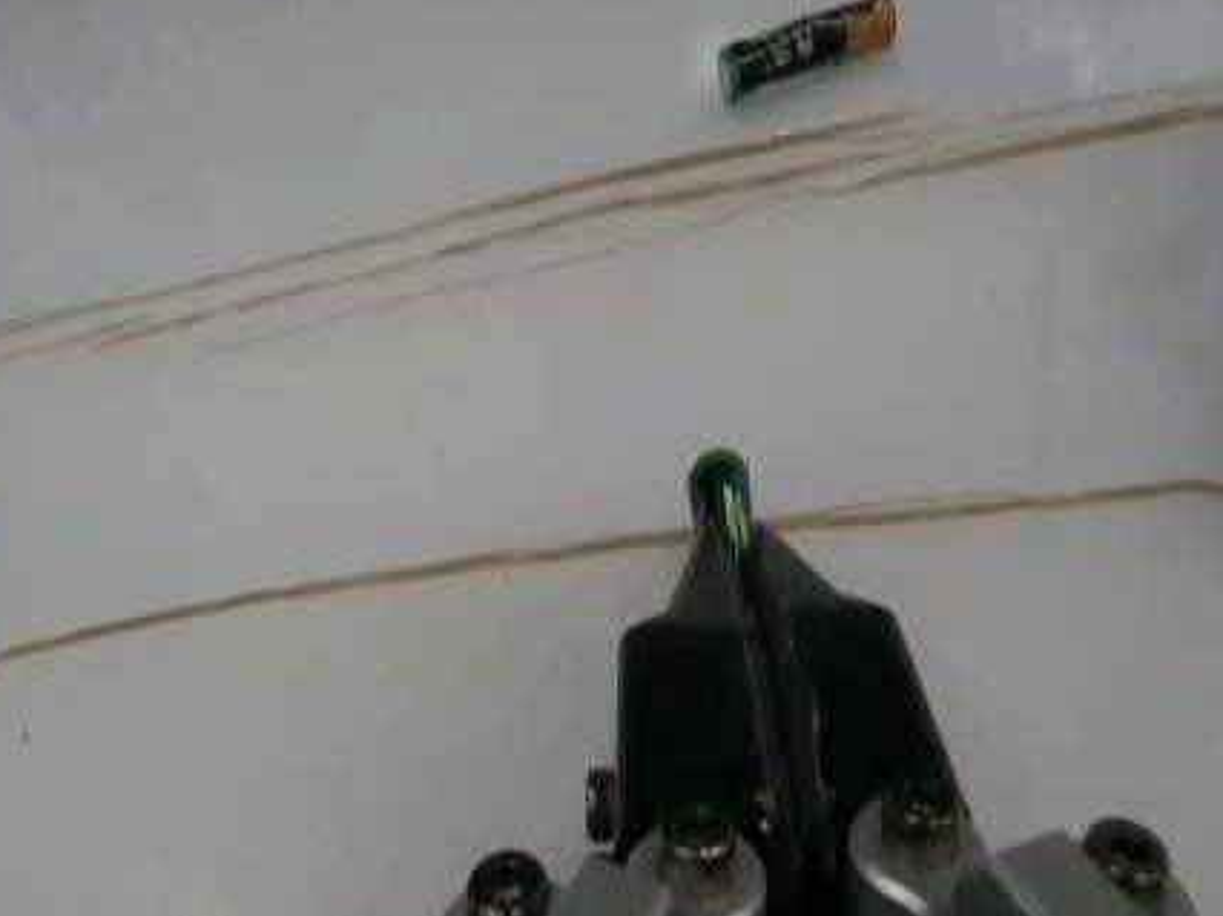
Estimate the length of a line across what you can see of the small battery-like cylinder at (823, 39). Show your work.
Real span ≈ 4.5 cm
Endpoints: (719, 75), (898, 14)
Apparent span = sqrt((898 - 719)^2 + (75 - 14)^2) = 189 px
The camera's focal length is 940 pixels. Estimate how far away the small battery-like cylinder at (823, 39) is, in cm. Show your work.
Depth = focal length * real span / apparent span = 940 * 4.5 / 189 = 22.4 cm
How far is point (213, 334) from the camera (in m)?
0.20
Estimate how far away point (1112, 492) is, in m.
0.15
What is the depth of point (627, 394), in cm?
17.5
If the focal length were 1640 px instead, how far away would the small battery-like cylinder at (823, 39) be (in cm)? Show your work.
Depth = focal length * real span / apparent span = 1640 * 4.5 / 189 = 39.0 cm
